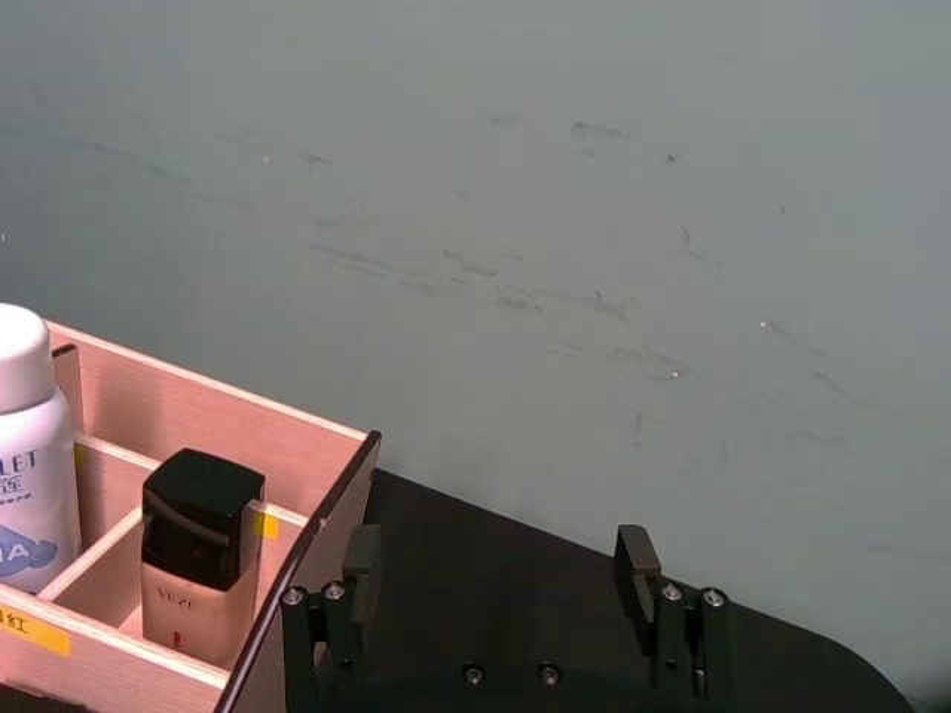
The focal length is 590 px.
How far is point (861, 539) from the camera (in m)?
0.416
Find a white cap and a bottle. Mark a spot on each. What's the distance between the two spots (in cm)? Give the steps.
White cap: at (27, 385), depth ≈ 19.9 cm
Bottle: at (202, 498), depth ≈ 21.1 cm
Gap across the image ≈ 6.9 cm
Depth gap = 21.1 - 19.9 = 1.2 cm
Straight-line distance = √(gap across the image² + depth gap²) = √(6.9² + 1.2²) = 7.0 cm
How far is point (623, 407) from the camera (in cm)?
41.8
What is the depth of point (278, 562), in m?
0.250
